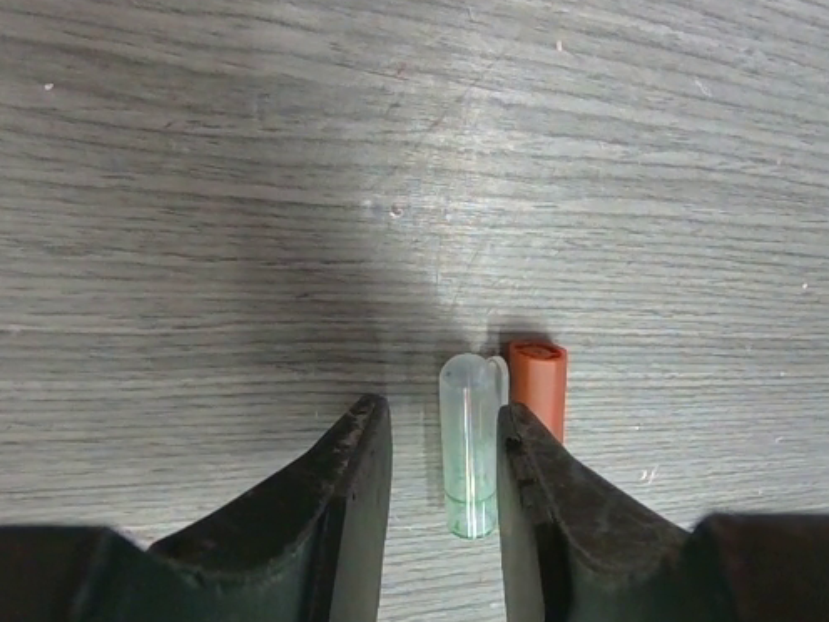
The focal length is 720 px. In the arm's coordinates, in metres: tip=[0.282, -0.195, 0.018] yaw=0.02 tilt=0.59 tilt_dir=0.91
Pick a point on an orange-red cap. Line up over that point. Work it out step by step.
Orange-red cap: pixel (539, 387)
Going straight down, the gripper lands at: (438, 413)
Gap right in the image ≈ 0.020 m
Gap up in the image ≈ 0.005 m
Image right, in the arm's axes = (cos(yaw), sin(yaw)) = (cos(0.02), sin(0.02)) = (1.000, 0.020)
Image up, in the arm's axes = (-sin(yaw), cos(yaw)) = (-0.020, 1.000)
Move = gap right × image right + gap up × image up = 0.020 × (1.000, 0.020) + 0.005 × (-0.020, 1.000) = (0.020, 0.005) m
New position = tip + move = (0.282, -0.195) + (0.020, 0.005) = (0.302, -0.190) m
Length of the move = √(0.020² + 0.005²) = 0.021 m
Already lined up (within 0.02 m)? 0.021 ≥ 0.02, so no
